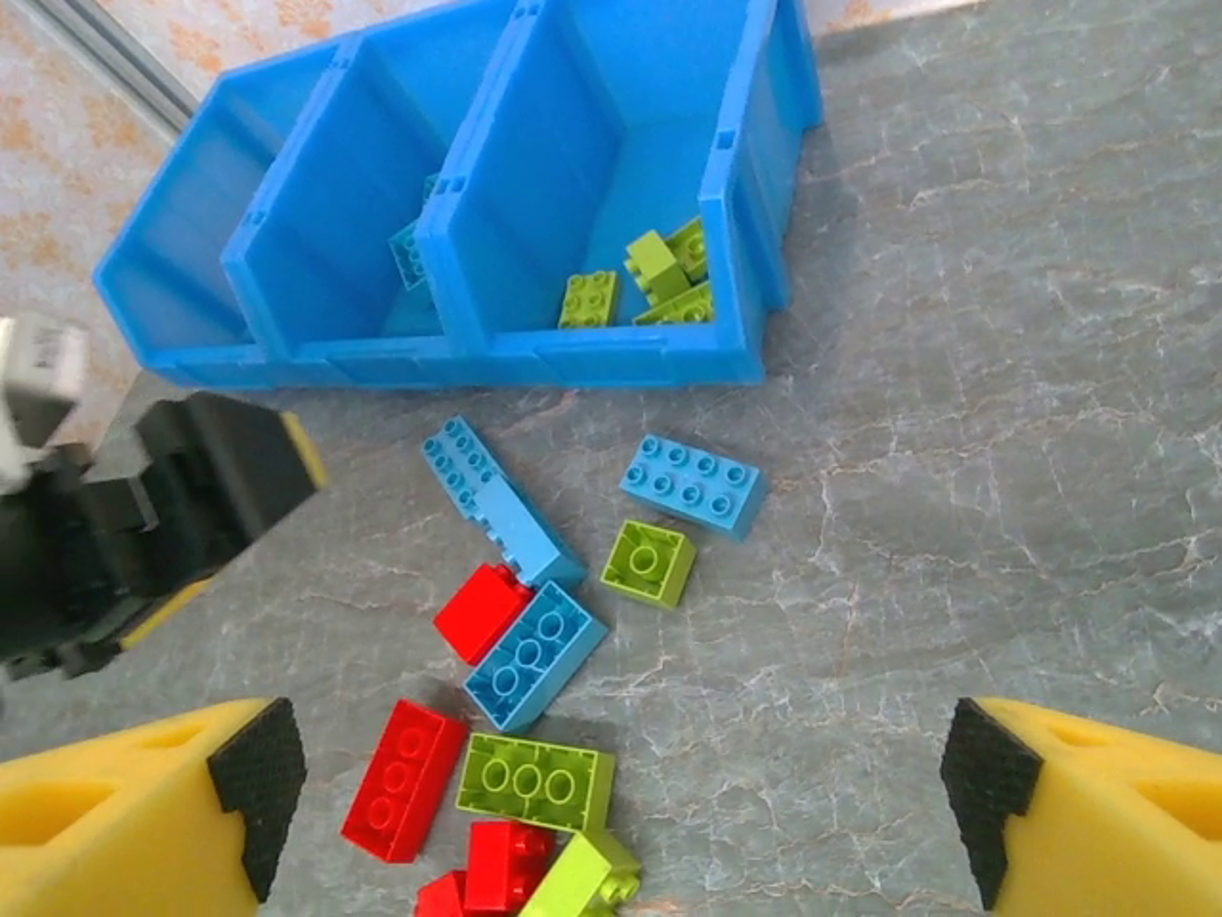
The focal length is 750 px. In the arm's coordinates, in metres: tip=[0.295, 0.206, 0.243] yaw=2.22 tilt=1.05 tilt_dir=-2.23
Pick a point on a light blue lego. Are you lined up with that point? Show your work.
Light blue lego: pixel (531, 545)
Spot straight below the gripper: (883, 837)
Gap right in the picture: about -0.135 m
Gap up in the picture: about 0.128 m
Picture right, in the arm's axes = (cos(yaw), sin(yaw)) = (cos(2.22), sin(2.22)) = (-0.605, 0.797)
Picture up, in the arm's axes = (-sin(yaw), cos(yaw)) = (-0.797, -0.605)
Move = gap right * picture right + gap up * picture up = -0.135 * (-0.605, 0.797) + 0.128 * (-0.797, -0.605) = (-0.020, -0.185) m
New position = tip + move = (0.295, 0.206) + (-0.020, -0.185) = (0.275, 0.021) m
Length of the move = sqrt((-0.020)^2 + (-0.185)^2) = 0.186 m
Lined up (within 0.02 m)? 0.186 >= 0.02, so no
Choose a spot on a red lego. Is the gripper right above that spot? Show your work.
Red lego: pixel (417, 753)
Spot straight below the gripper: (883, 837)
Gap right in the picture: about -0.197 m
Gap up in the picture: about 0.039 m
Picture right, in the arm's axes = (cos(yaw), sin(yaw)) = (cos(2.22), sin(2.22)) = (-0.605, 0.797)
Picture up, in the arm's axes = (-sin(yaw), cos(yaw)) = (-0.797, -0.605)
Move = gap right * picture right + gap up * picture up = -0.197 * (-0.605, 0.797) + 0.039 * (-0.797, -0.605) = (0.088, -0.181) m
New position = tip + move = (0.295, 0.206) + (0.088, -0.181) = (0.383, 0.025) m
Length of the move = sqrt(0.088^2 + (-0.181)^2) = 0.201 m
Lined up (within 0.02 m)? 0.201 >= 0.02, so no
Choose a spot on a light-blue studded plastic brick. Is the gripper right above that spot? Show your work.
Light-blue studded plastic brick: pixel (554, 639)
Spot straight below the gripper: (883, 837)
Gap right in the picture: about -0.127 m
Gap up in the picture: about 0.084 m
Picture right, in the arm's axes = (cos(yaw), sin(yaw)) = (cos(2.22), sin(2.22)) = (-0.605, 0.797)
Picture up, in the arm's axes = (-sin(yaw), cos(yaw)) = (-0.797, -0.605)
Move = gap right * picture right + gap up * picture up = -0.127 * (-0.605, 0.797) + 0.084 * (-0.797, -0.605) = (0.010, -0.152) m
New position = tip + move = (0.295, 0.206) + (0.010, -0.152) = (0.305, 0.054) m
Length of the move = sqrt(0.010^2 + (-0.152)^2) = 0.152 m
Lined up (within 0.02 m)? 0.152 >= 0.02, so no
